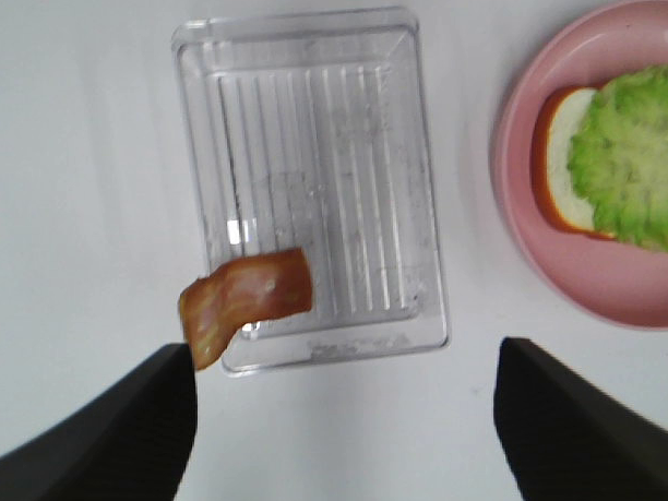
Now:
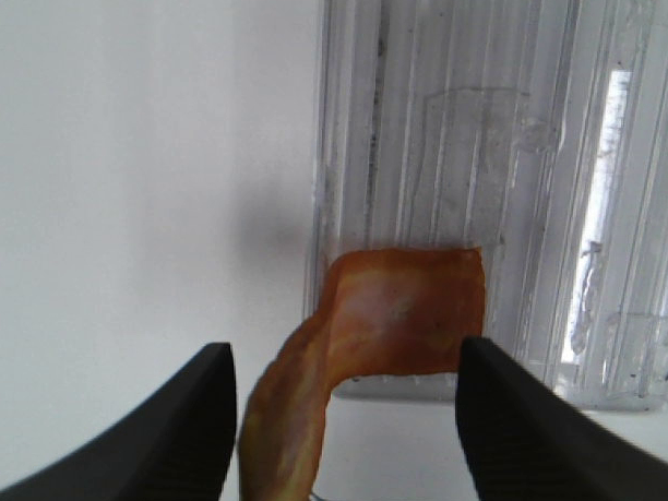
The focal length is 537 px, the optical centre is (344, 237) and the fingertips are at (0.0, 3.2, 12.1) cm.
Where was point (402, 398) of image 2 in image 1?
[280, 335]
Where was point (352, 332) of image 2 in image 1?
[244, 299]
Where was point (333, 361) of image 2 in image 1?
[235, 314]
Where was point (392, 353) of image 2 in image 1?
[269, 308]
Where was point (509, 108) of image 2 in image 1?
[298, 180]
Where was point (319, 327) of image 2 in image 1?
[213, 280]
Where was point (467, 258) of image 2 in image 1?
[296, 253]
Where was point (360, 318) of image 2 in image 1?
[247, 292]
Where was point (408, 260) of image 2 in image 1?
[267, 259]
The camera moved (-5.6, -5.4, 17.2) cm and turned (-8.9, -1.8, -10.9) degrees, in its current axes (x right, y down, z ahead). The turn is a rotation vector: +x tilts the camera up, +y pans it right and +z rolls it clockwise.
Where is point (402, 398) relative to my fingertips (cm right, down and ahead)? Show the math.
Same point in image 1: (280, 335)
Lens distortion: small
Without the rotation = (280, 335) rotated by (8.9, 1.8, 10.9) degrees = (289, 239)
Parallax in y = 239 - 398 = -159 px
Pixels from centre = 239 - 237 = 2 px
Depth = (focal length * move down - pixels from centre * move ahead) / parallax = (537 * (-5.4) - 2 * 17.2) / (-159) = (-2899.8 - 34.4) / (-159) = -2934.2 / (-159) = 18.5 cm
Right of the camera = (x - centre x) * depth / focal length = (402 - 344) * 18.5 / 537 = 2.0 cm
Down from the camera = (y - centre y) * depth / focal length = (398 - 237) * 18.5 / 537 = 5.5 cm
From the fingertips = (right, down, depth) - fingertips = (2.0, 5.5, 18.5) - (0.0, 3.2, 12.1) = (2.0, 2.3, 6.4) cm
Would closing now pinch that exact spot? no
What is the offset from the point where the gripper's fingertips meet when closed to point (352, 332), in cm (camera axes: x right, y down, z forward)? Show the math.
Same point in image 1: (244, 299)
Lens distortion: small
Without the rotation = (244, 299) rotated by (8.9, 1.8, 10.9) degrees = (260, 197)
Parallax in y = 197 - 332 = -135 px
Pixels from centre = 197 - 237 = -40 px
Depth = (focal length * move down - pixels from centre * move ahead) / parallax = (537 * (-5.4) - (-40) * 17.2) / (-135) = (-2899.8 - (-688)) / (-135) = -2211.8 / (-135) = 16.4 cm
Right of the camera = (x - centre x) * depth / focal length = (352 - 344) * 16.4 / 537 = 0.2 cm
Down from the camera = (y - centre y) * depth / focal length = (332 - 237) * 16.4 / 537 = 2.9 cm
From the fingertips = (right, down, depth) - fingertips = (0.2, 2.9, 16.4) - (0.0, 3.2, 12.1) = (0.2, -0.3, 4.3) cm
Would closing now pinch that exact spot? no
